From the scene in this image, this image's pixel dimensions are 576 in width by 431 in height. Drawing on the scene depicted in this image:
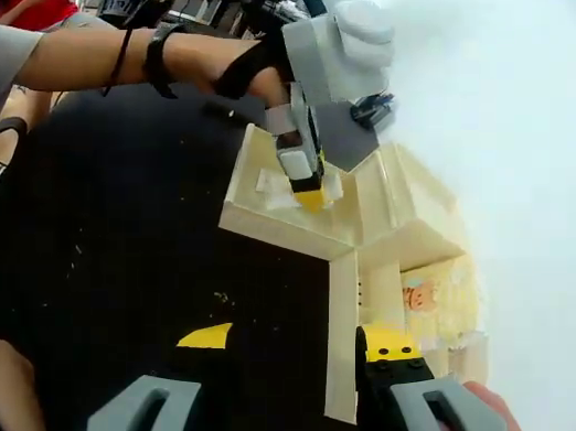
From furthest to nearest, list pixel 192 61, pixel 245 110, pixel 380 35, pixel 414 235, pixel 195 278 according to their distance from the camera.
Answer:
pixel 245 110, pixel 414 235, pixel 195 278, pixel 192 61, pixel 380 35

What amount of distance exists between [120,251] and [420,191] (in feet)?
1.135

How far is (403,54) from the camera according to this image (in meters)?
0.647

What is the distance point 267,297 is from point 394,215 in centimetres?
16.9

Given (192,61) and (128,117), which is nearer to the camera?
(192,61)

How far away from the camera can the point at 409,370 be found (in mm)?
58

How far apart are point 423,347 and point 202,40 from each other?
0.408 metres

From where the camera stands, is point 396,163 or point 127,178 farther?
point 396,163

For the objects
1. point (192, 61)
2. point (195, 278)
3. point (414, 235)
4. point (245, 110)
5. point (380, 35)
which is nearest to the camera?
point (380, 35)

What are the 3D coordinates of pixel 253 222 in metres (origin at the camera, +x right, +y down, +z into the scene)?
(-0.037, 0.007, 0.244)

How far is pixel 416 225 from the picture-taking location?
0.225 meters

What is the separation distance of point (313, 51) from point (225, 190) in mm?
204

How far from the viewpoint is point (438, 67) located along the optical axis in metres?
0.476

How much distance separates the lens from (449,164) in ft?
1.307

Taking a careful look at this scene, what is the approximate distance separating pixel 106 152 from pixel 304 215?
280 mm

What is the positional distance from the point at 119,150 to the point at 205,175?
12.1cm

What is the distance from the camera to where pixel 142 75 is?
152mm

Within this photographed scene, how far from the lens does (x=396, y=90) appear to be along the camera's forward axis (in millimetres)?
633

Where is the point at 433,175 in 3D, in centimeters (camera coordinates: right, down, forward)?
(23.2, -6.5, 32.1)

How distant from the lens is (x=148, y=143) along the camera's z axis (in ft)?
0.823

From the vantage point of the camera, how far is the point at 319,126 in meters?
0.491

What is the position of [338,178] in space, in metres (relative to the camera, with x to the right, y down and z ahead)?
(0.054, -0.041, 0.246)
